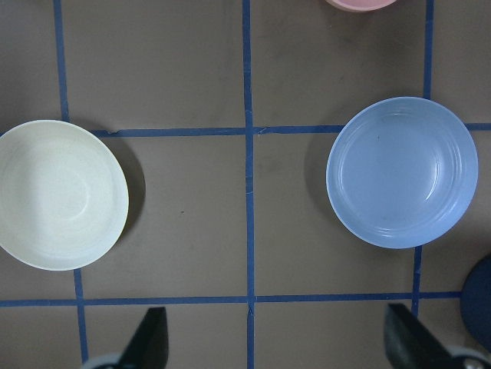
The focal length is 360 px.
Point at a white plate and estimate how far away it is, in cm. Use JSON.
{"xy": [64, 190], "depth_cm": 48.9}
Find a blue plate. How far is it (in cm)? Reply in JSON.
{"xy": [401, 172], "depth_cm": 48.8}
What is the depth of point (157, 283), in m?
0.513
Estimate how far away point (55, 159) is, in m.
0.482
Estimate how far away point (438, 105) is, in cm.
45.2
